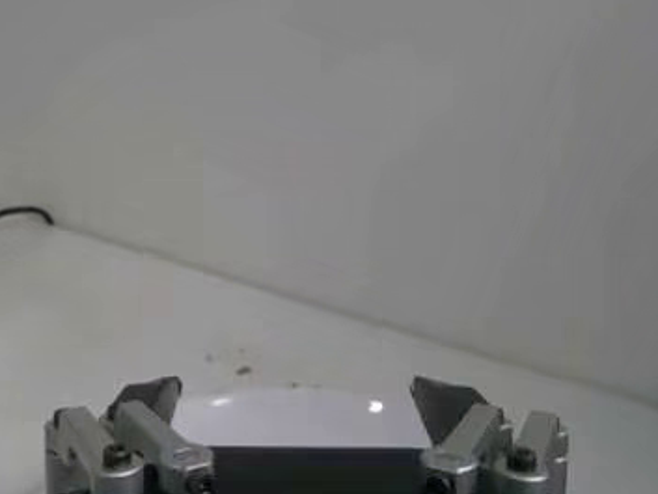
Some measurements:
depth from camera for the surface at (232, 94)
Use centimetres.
56.2 cm
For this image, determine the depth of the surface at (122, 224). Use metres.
0.628 m
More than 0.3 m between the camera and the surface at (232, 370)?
Yes
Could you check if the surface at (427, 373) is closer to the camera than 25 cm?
No
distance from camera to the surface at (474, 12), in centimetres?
49.4 cm
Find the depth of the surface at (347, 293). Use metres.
0.584 m
